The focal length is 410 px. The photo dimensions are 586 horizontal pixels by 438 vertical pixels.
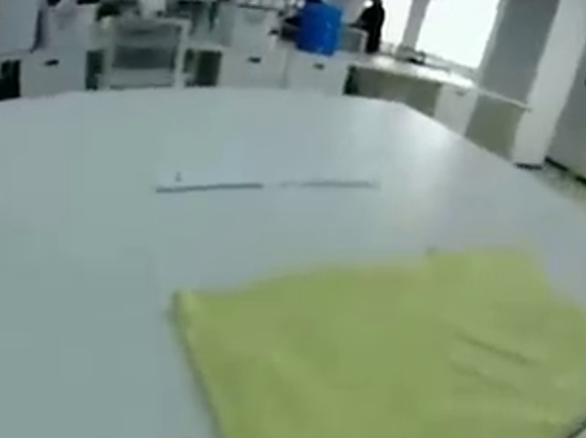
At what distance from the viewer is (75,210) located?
1.271ft

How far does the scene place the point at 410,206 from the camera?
0.498m

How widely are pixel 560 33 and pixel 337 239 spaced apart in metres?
4.485

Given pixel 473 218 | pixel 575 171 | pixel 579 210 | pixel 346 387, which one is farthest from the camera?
pixel 575 171

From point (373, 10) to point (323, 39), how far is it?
7.352ft

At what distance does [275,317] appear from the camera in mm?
280

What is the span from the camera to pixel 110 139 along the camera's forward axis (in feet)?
1.927

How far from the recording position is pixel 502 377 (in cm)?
24.6

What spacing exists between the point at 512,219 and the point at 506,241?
90 mm

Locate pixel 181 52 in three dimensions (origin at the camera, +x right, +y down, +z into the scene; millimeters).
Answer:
(-638, -903, 2045)

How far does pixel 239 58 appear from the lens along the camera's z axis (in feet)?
7.316

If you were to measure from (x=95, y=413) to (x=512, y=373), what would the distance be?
281 mm

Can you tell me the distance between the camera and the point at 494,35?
13.188 ft

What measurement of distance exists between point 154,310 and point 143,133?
0.427 meters

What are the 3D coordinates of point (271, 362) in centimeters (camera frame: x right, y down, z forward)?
(-1.5, 8.7, 24.1)

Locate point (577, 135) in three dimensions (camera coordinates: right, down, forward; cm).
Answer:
(339.6, -116.9, 407.3)

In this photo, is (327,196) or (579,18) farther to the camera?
(579,18)

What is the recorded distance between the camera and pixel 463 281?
13.77 inches

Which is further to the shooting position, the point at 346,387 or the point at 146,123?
the point at 146,123

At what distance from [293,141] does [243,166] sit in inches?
6.22

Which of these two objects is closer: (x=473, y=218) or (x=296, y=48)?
(x=473, y=218)

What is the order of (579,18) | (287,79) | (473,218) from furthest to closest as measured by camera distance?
(579,18) > (287,79) > (473,218)

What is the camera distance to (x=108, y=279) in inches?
11.75
